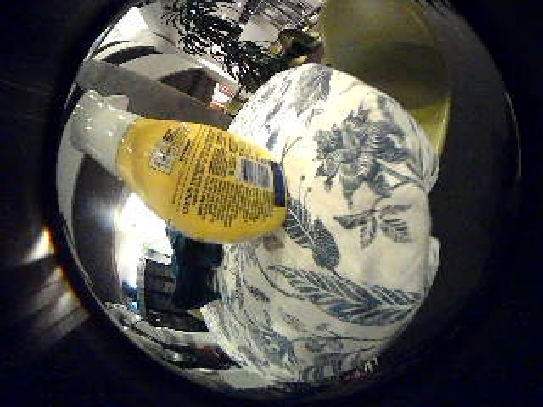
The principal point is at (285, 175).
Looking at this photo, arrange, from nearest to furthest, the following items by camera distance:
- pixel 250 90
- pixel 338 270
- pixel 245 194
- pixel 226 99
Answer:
pixel 338 270 → pixel 245 194 → pixel 250 90 → pixel 226 99

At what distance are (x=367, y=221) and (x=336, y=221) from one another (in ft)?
0.07

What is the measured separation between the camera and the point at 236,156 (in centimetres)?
10.1

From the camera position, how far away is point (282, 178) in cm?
13.0

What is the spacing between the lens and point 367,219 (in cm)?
6.6

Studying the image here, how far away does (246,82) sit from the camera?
1.54 metres

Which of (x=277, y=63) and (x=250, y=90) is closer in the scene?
(x=277, y=63)

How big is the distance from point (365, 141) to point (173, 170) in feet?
0.42

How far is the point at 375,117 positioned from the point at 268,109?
0.22m

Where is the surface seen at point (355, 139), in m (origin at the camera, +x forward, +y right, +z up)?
(0.089, 0.051, 0.023)

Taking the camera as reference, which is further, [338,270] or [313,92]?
[313,92]

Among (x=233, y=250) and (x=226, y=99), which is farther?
(x=226, y=99)

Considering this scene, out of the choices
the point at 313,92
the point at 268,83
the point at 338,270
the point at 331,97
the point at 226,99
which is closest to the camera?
the point at 338,270

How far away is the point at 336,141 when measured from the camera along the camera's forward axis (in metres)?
0.10

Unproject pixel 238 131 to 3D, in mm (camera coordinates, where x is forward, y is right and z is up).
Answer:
(400, -170, 128)

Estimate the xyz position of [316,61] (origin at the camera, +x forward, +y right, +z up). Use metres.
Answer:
(1.779, 0.476, 1.888)

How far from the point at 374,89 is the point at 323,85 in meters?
0.07

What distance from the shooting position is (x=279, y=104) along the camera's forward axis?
0.22 meters

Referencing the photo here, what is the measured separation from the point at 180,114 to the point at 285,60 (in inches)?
88.23

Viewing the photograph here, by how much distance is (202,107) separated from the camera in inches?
52.22

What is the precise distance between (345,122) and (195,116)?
1.82m

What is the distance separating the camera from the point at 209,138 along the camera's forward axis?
9.3cm

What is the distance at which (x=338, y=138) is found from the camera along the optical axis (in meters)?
0.10
